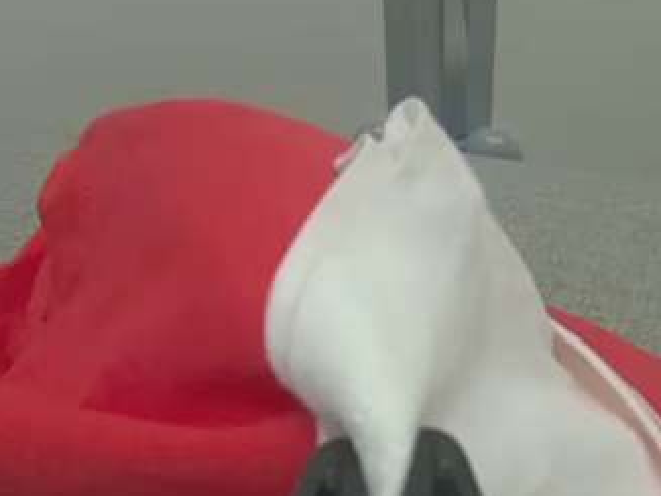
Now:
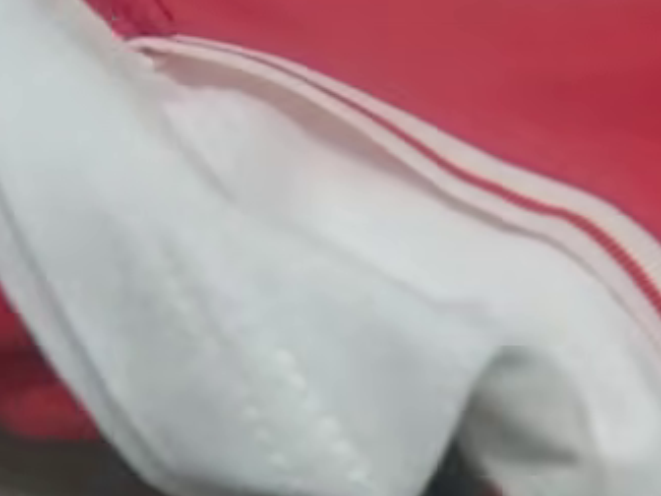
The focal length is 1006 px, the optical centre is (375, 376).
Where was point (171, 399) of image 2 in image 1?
out of view
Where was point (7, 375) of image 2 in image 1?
out of view
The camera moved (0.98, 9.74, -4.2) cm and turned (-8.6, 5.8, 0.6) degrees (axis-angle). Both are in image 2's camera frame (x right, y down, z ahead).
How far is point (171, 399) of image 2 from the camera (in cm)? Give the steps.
Match in image 1: out of view, so can't triangulate
Estimated depth ≈ 9.6 cm
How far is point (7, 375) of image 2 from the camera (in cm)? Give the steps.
Match in image 1: out of view, so can't triangulate
Estimated depth ≈ 13.4 cm
